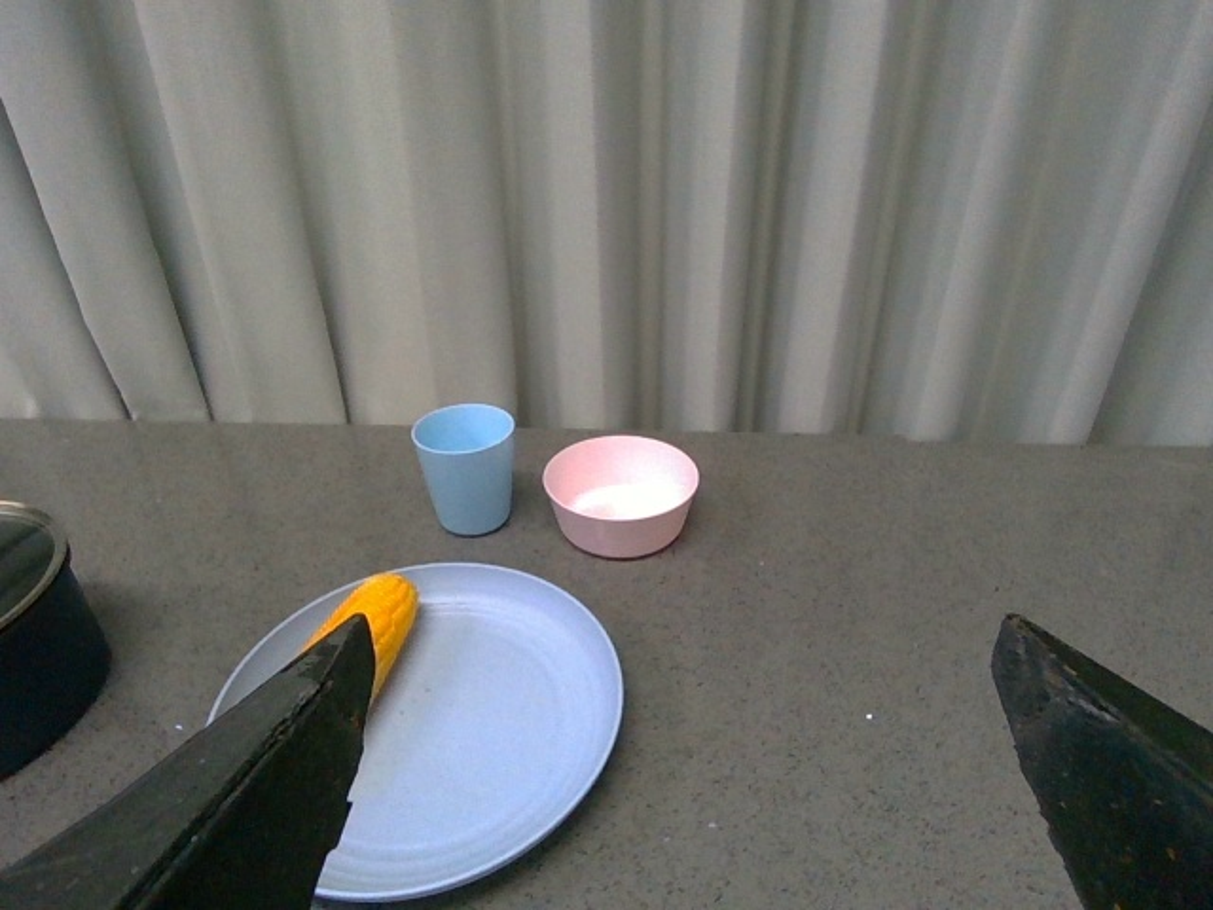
Take the pink bowl near 620,491 as the reference point: in the frame, is the pot near 52,643 up or down from it?
down
Toward the corn near 385,598, how far does the pink bowl near 620,491 need to go in each camera direction: left/right, up/down, forward/back? (Unit: mm)
149 left, 60 down, 166 back
Depth from the camera, the pot near 52,643 as reference: is the pink bowl near 620,491 closer or farther?
farther
To end up at the pot near 52,643, should the cup near 465,497 be nudged left or right?
left
Is the cup near 465,497 under 50mm across?
No.
Using the cup near 465,497 as the origin, is the pot near 52,643 up or down along the image's vertical axis?
down
